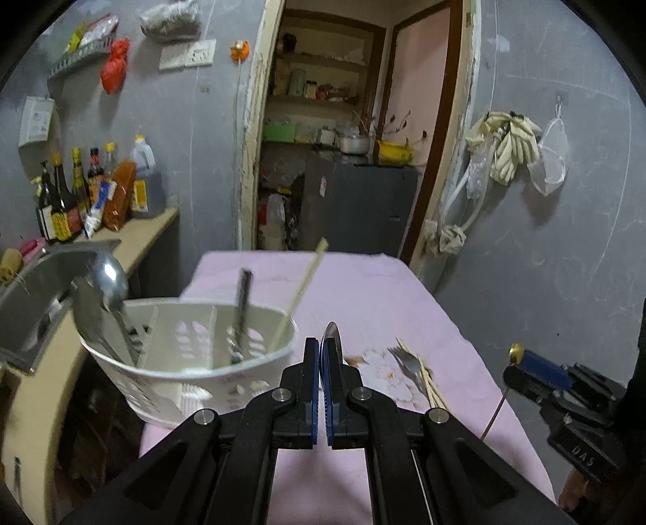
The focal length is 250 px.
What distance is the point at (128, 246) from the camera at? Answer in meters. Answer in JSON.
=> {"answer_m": 0.462}
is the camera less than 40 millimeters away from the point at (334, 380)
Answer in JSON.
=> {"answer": false}
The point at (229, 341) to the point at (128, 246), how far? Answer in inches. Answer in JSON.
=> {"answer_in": 18.1}
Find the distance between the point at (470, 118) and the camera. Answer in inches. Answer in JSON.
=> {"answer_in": 25.3}
